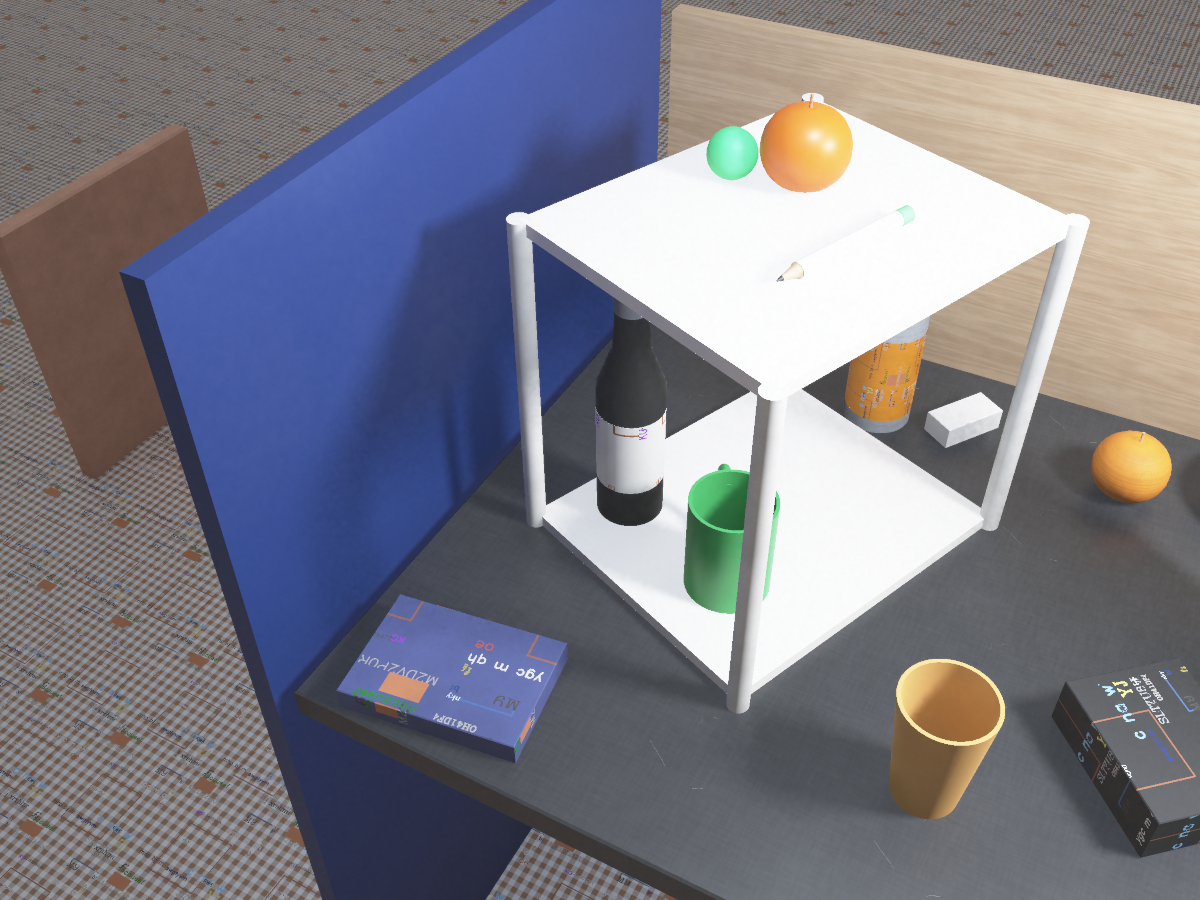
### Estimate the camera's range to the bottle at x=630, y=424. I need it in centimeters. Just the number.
99.2

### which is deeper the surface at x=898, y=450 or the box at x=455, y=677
surface at x=898, y=450

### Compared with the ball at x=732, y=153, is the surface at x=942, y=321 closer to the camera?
no

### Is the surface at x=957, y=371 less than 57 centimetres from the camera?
no

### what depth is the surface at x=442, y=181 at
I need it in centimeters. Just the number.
93.7

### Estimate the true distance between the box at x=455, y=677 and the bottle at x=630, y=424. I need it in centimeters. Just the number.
24.8

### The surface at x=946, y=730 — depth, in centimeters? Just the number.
87.1

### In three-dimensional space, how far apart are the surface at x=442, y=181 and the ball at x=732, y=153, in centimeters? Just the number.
22.6

